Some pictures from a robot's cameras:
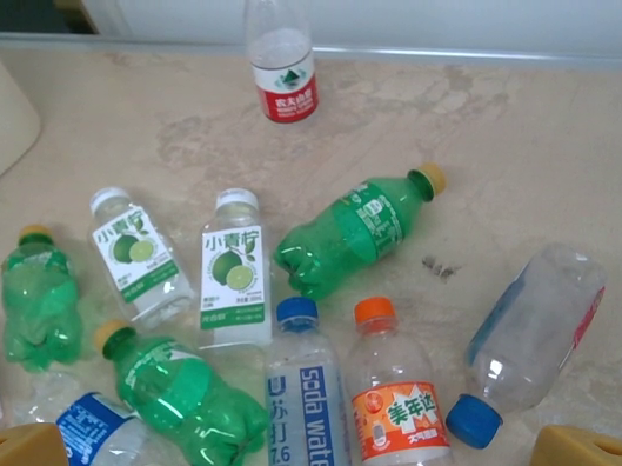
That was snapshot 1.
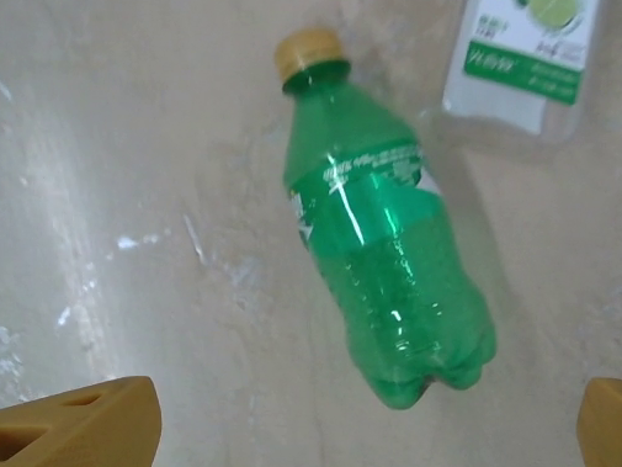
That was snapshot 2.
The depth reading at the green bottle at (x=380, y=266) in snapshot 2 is 19 centimeters.
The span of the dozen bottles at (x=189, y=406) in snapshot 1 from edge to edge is 6 centimeters.
